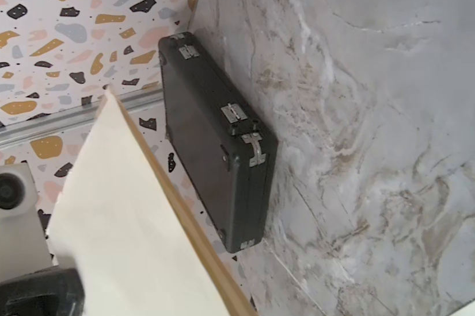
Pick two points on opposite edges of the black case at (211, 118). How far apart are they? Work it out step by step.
Physical size ≈ 31.4 cm
Edge pixels: (169, 36), (265, 221)
Size in the image = √((265 − 169)² + (221 − 36)²) = 208 px
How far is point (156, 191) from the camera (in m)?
0.122
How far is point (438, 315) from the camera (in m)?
0.307
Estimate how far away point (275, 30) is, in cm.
41.6
